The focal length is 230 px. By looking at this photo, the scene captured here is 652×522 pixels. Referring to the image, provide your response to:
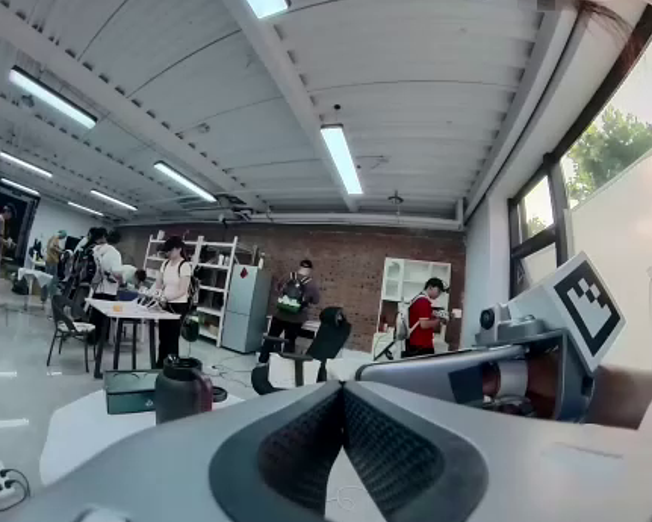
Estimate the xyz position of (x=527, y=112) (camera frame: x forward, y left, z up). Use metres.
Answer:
(1.234, -1.535, 1.187)

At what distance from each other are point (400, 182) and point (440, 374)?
336.6 centimetres

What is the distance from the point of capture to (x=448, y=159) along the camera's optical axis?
7.886 feet

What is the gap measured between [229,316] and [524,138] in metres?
4.535

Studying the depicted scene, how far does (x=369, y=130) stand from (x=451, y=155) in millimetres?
999

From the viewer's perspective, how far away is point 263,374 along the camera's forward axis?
1.669 m

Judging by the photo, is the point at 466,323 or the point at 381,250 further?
the point at 381,250

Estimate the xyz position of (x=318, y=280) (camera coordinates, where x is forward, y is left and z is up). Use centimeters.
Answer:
(405.1, 13.7, -34.9)

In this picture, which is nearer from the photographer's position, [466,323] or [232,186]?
[466,323]

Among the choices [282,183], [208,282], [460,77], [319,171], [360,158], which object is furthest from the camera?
[208,282]

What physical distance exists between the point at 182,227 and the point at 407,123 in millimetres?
5341

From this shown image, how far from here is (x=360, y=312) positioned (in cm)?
368.7

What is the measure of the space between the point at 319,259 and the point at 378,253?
3.486 ft

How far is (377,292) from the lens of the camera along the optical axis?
367.9cm

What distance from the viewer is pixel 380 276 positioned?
12.225 ft

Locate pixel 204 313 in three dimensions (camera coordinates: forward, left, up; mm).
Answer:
(4104, 2357, -1005)

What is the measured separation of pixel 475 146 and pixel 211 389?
2.926m

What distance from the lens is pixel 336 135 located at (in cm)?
190.5

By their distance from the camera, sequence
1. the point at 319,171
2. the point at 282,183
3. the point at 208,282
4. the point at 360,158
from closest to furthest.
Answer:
the point at 360,158 < the point at 319,171 < the point at 282,183 < the point at 208,282

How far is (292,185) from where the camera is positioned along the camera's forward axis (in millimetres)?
3744

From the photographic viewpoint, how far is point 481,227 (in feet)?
8.708

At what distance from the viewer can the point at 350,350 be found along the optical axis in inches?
140.82

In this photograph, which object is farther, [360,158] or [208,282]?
[208,282]
